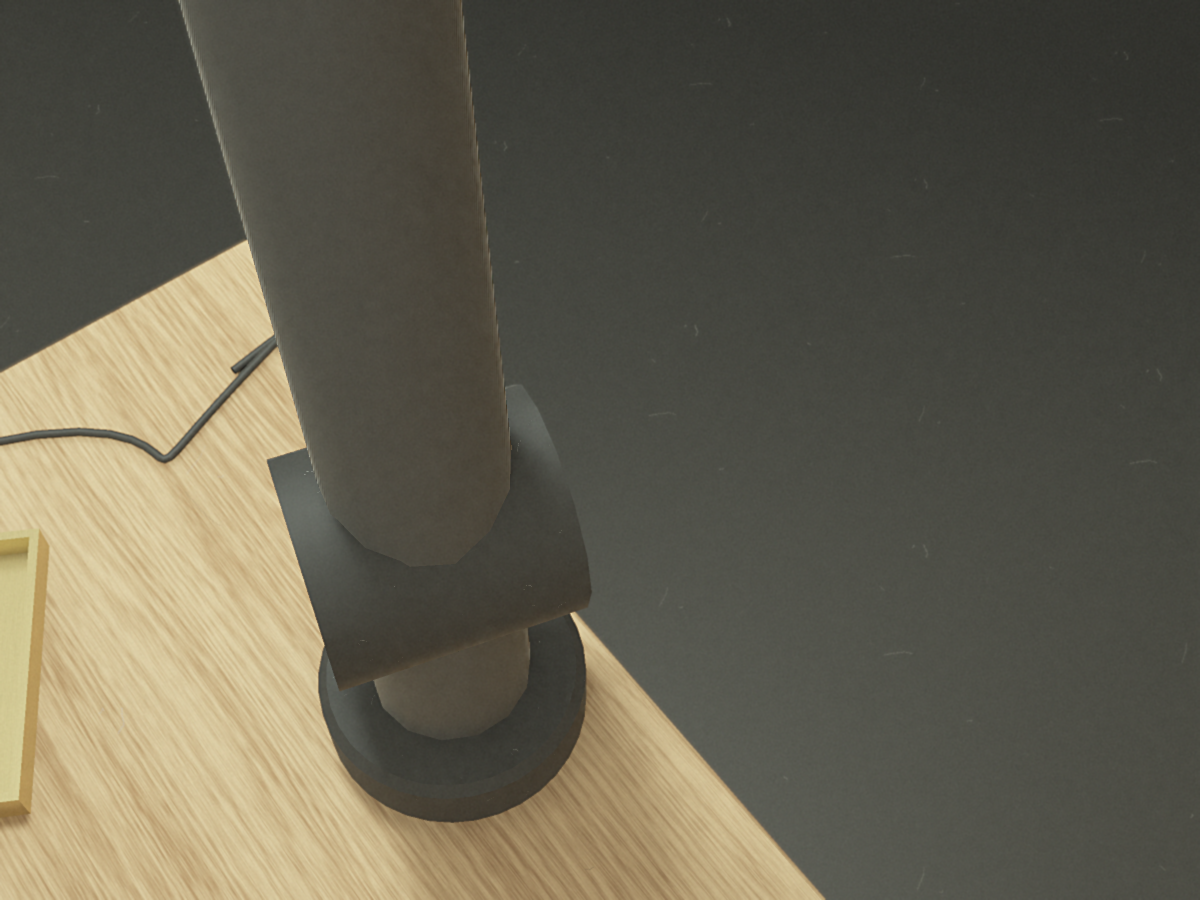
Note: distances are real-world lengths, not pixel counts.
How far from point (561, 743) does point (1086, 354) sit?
3.662ft

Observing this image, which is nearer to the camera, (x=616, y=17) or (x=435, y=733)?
(x=435, y=733)

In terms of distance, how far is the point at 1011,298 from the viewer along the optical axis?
161.7cm

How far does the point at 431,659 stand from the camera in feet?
1.729

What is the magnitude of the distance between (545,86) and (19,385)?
44.86 inches

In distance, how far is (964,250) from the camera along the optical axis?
165.4 centimetres

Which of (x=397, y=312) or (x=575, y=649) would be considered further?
(x=575, y=649)

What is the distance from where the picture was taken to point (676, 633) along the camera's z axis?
139.7cm

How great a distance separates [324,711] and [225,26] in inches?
13.73

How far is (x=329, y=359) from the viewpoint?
1.364 ft

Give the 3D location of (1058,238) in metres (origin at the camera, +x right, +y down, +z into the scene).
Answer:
(0.501, -0.231, 1.664)

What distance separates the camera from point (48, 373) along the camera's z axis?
29.50 inches

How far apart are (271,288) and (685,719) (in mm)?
999

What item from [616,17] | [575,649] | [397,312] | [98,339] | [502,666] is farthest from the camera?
[616,17]

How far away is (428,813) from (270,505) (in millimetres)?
175

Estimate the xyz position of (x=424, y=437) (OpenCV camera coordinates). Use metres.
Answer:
(-0.051, -0.004, 0.443)

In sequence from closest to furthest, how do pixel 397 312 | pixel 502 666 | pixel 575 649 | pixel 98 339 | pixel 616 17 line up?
1. pixel 397 312
2. pixel 502 666
3. pixel 575 649
4. pixel 98 339
5. pixel 616 17

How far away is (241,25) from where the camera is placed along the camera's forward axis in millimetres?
329

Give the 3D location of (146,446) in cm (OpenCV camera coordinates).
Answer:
(-21.5, -0.2, 72.0)

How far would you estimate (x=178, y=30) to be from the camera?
6.039 ft

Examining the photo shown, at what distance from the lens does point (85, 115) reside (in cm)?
176.1

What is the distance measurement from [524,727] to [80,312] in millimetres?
1146
